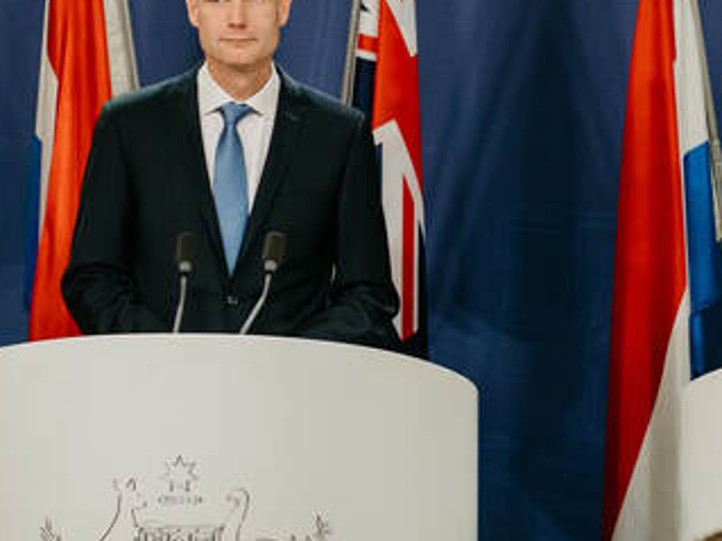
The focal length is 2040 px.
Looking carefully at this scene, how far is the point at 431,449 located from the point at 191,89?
1.02 meters

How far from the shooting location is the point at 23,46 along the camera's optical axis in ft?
17.3

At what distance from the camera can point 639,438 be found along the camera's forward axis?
454cm

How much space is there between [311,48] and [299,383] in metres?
2.17

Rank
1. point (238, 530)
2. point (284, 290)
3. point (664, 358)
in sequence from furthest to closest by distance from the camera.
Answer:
point (664, 358), point (284, 290), point (238, 530)

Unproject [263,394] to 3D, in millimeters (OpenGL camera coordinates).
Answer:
(-148, -191, -3150)

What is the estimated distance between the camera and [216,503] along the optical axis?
309cm

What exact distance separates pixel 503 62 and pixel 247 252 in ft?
5.14

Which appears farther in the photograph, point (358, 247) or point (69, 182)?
point (69, 182)

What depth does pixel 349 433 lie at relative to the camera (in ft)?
10.5

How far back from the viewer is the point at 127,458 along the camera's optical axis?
3.11 m

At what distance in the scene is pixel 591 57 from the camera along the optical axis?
5.19 meters

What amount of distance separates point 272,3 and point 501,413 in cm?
148

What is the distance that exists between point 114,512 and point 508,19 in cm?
245

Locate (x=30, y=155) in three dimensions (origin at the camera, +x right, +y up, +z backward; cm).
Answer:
(-81, 28, -518)

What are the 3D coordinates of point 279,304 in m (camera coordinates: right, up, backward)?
(-0.15, -0.06, -3.82)

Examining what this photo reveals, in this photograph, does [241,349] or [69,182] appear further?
[69,182]

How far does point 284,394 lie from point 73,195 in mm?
1702

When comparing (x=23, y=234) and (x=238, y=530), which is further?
(x=23, y=234)

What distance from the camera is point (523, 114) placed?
5.17 metres

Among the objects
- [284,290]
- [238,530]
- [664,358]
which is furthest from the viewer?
[664,358]

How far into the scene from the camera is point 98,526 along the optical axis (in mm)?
3091

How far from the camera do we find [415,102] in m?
4.74
